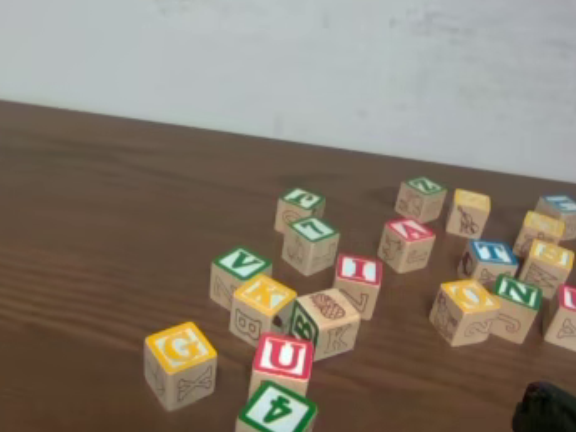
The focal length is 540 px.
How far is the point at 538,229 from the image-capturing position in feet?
1.49

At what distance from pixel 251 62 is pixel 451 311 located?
353 mm

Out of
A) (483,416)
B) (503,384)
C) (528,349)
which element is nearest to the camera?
(483,416)

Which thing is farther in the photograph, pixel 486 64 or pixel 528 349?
pixel 486 64

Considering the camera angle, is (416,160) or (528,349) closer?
(528,349)

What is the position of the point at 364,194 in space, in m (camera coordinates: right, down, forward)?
(0.073, -0.021, 0.533)

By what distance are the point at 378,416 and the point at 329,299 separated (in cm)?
7.3

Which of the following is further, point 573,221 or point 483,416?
point 573,221

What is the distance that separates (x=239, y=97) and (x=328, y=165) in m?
0.13

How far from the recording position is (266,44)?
0.57 metres

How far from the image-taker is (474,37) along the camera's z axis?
0.56 m

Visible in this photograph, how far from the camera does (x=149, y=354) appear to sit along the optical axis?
0.29 meters

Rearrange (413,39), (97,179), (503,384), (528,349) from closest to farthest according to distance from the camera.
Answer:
1. (503,384)
2. (528,349)
3. (97,179)
4. (413,39)

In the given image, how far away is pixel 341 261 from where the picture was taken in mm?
378

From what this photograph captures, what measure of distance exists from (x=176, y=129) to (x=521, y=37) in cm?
37.2

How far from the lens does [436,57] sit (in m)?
0.57

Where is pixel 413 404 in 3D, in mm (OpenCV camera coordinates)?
(71, 108, 316)

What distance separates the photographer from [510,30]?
0.55 meters

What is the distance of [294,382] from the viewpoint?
28.2cm

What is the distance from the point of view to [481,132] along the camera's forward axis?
602 millimetres

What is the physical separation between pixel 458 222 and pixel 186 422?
302mm

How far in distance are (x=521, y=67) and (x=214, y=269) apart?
1.310 feet

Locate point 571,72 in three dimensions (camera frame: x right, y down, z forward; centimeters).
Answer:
(28.4, -14.4, 56.5)
